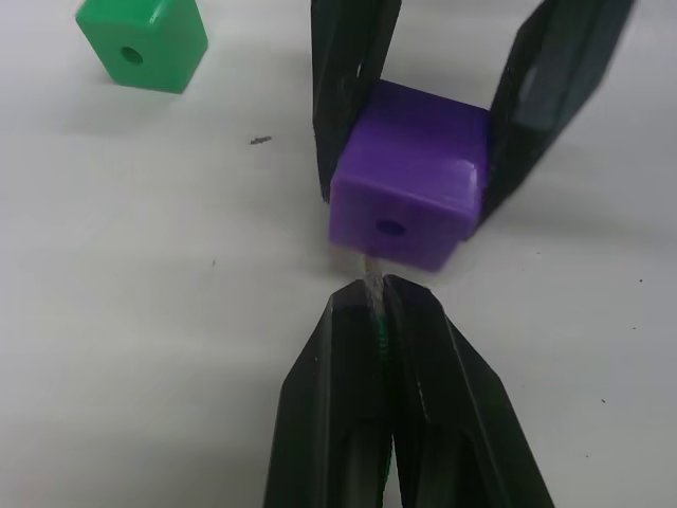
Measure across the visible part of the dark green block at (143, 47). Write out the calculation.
True size ≈ 4.0 cm
Endpoints: (92, 47), (207, 47)
Size in the image = 207 − 92 = 115 px
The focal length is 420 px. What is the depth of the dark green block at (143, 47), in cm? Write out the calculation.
Depth = focal length × true size / size in the image = 420 × 4.0 / 115 = 14.6 cm
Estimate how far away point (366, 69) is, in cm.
7.6
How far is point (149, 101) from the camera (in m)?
0.150
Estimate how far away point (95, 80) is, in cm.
15.5
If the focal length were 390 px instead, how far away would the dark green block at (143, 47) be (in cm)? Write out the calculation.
Depth = focal length × true size / size in the image = 390 × 4.0 / 115 = 13.6 cm
